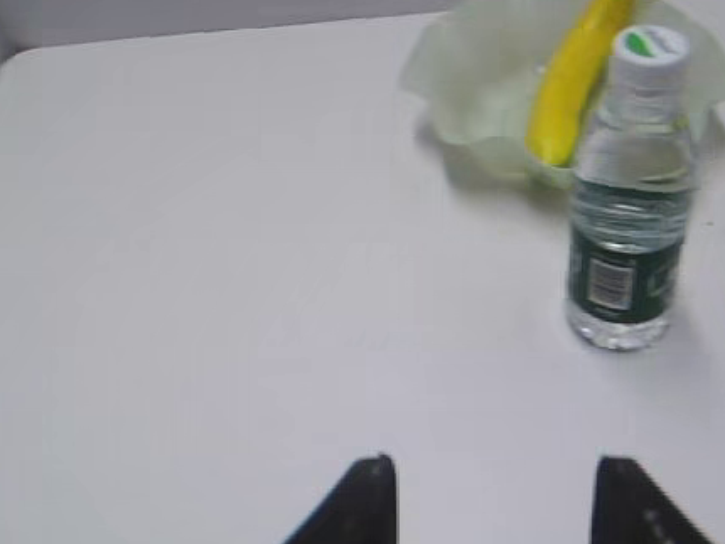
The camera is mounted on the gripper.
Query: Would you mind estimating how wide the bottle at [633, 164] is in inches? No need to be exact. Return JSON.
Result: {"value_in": 2}
